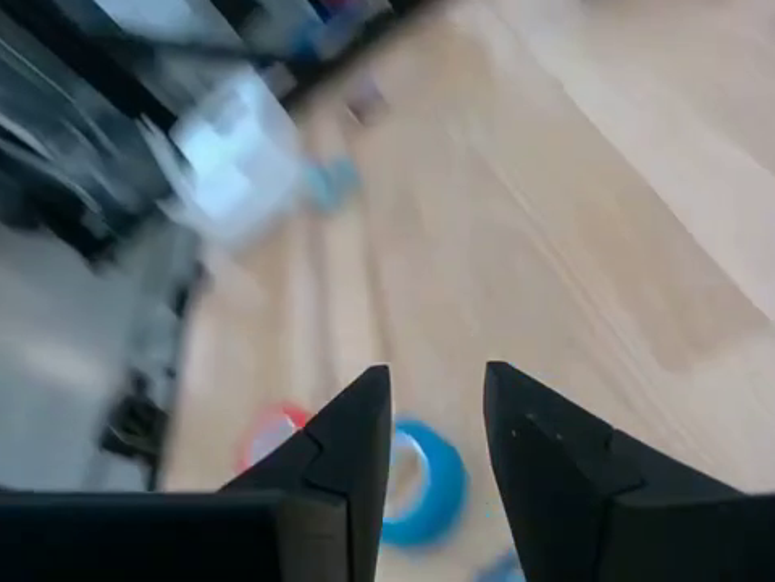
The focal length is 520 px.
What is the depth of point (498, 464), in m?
0.095
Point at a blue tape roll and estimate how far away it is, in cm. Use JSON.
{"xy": [412, 527], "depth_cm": 25.1}
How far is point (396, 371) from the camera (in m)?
0.338
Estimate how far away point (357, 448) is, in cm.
6.9
